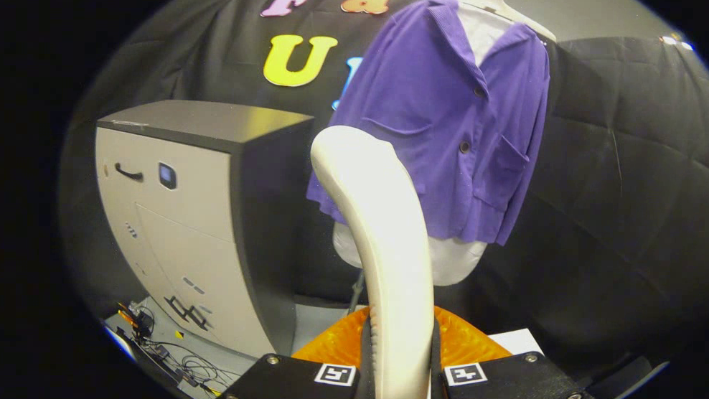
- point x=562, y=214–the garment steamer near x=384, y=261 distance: 31.8 inches.
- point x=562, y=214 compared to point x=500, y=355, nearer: Point x=500, y=355.
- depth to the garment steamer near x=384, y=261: 4.2 inches.
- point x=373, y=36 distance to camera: 26.8 inches.
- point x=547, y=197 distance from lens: 25.3 inches.
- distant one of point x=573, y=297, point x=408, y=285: Point x=573, y=297.
